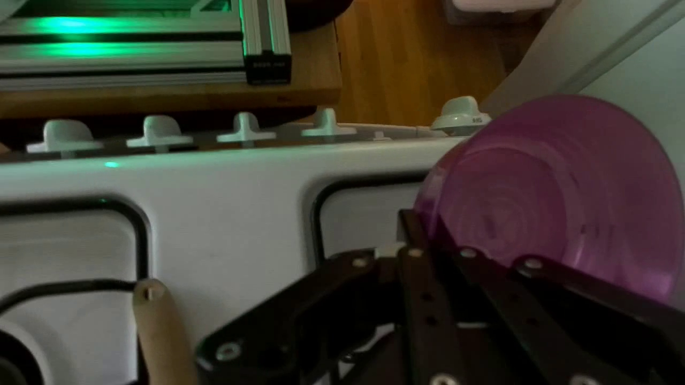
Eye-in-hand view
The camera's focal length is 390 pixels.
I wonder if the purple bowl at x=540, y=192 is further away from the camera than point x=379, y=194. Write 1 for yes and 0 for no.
0
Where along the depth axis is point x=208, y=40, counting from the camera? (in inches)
About 12.5 inches.
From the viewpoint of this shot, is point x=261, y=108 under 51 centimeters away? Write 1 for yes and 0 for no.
1
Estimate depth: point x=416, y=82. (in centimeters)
Point x=416, y=82 sits about 142.5 centimeters away.
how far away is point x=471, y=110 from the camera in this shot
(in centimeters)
The depth is 35.4 centimeters.
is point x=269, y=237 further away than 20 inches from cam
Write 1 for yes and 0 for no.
0
